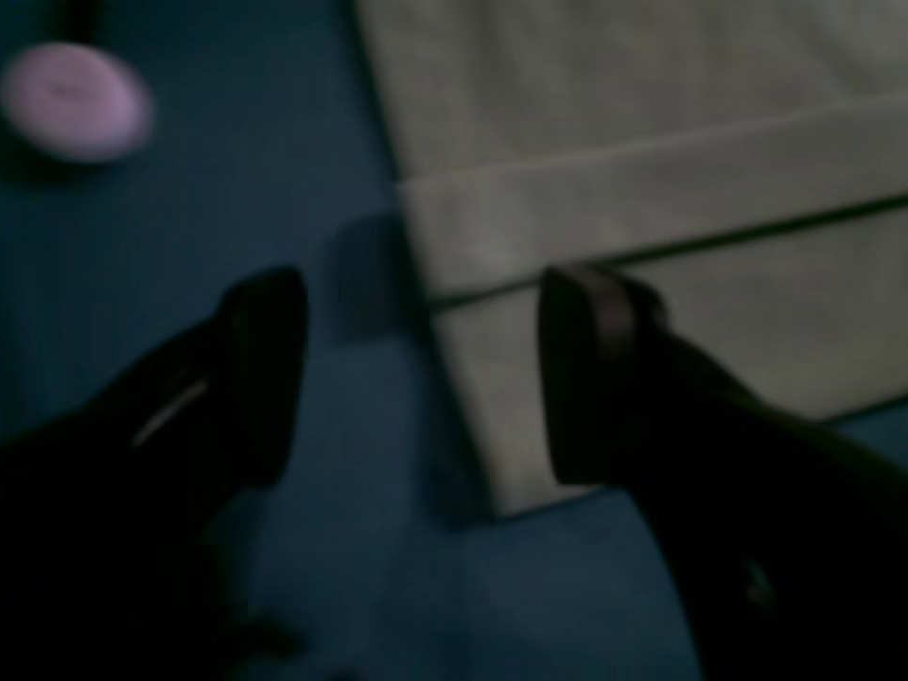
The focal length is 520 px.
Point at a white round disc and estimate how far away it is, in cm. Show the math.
Position in the image: (74, 102)
Opposite edges: (68, 161), (85, 45)
Apparent size = sqrt((85 - 68)^2 + (161 - 45)^2) = 117 px
True size ≈ 3.6 cm
Distance = focal length * true size / apparent size = 520 * 3.6 / 117 = 16.0 cm
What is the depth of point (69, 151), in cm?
15.9
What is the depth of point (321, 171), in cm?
17.8
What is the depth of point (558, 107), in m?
0.187
